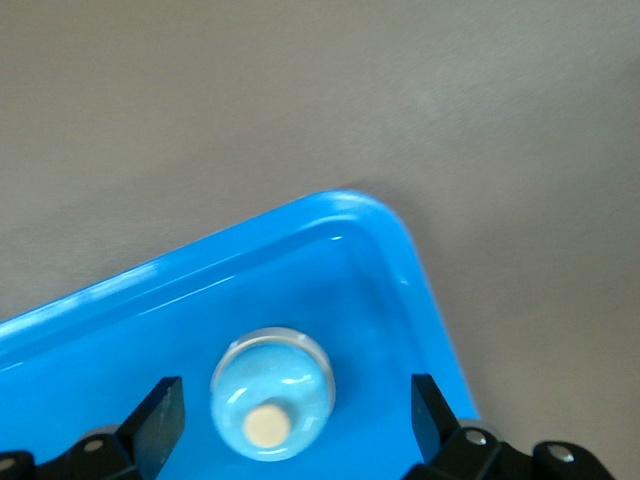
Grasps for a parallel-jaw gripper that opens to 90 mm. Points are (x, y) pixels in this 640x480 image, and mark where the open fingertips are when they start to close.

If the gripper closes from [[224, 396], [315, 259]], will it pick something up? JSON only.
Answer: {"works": false, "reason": "finger_hits_object"}

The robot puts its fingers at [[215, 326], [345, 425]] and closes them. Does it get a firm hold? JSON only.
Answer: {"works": true}

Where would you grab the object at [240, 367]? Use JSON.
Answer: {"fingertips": [[194, 370], [350, 401]]}

